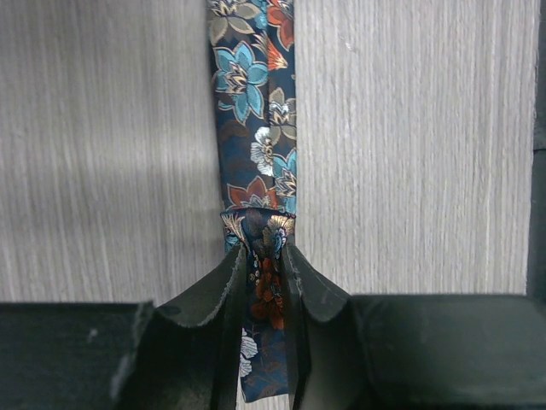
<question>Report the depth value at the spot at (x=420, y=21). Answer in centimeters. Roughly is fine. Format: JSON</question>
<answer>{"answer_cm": 19}</answer>
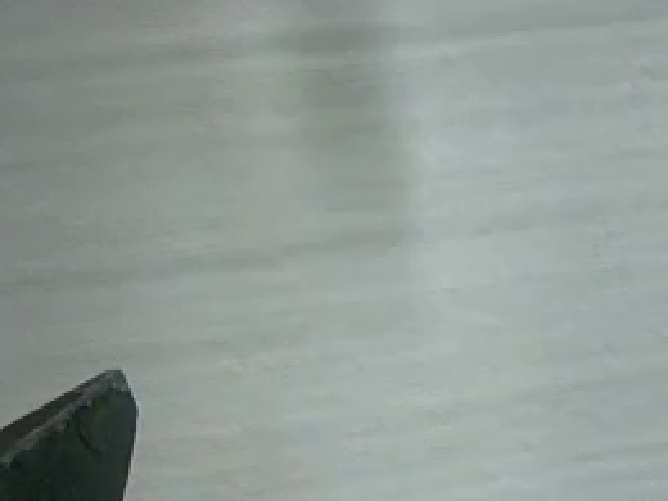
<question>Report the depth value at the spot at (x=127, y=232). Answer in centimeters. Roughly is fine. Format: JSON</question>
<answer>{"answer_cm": 33}</answer>
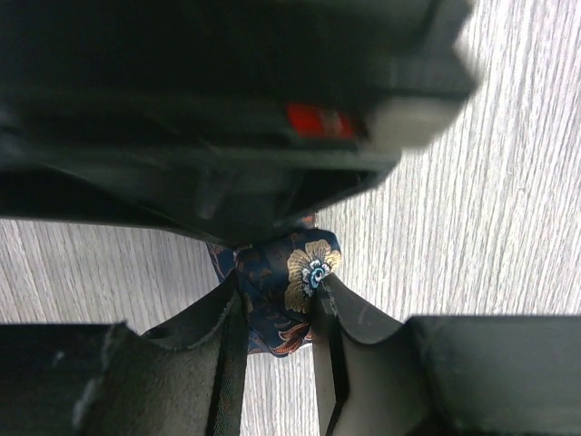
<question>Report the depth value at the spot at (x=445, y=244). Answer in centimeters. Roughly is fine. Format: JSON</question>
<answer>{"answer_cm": 16}</answer>
